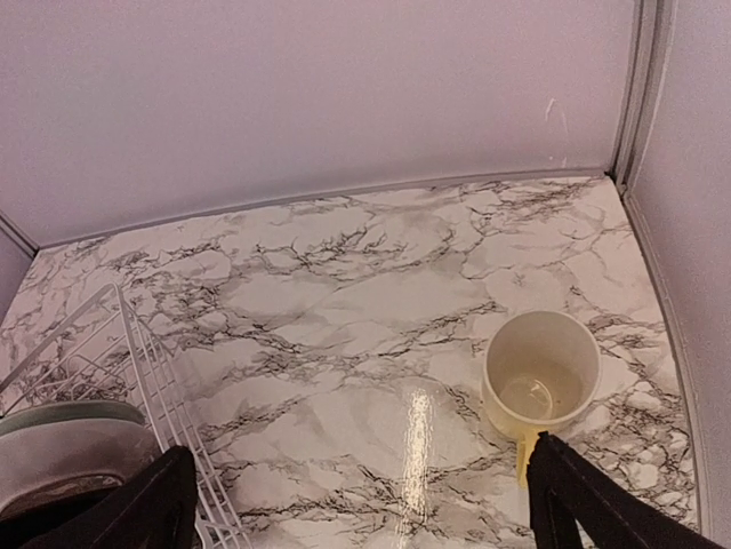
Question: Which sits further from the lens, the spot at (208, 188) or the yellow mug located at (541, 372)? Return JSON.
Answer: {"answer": "spot at (208, 188)"}

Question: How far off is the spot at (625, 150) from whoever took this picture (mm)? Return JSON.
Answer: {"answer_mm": 399}

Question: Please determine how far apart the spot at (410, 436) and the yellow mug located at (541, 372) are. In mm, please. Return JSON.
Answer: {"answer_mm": 124}

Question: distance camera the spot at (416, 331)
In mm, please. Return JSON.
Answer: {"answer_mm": 378}

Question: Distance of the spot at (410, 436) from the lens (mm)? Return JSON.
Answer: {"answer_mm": 319}

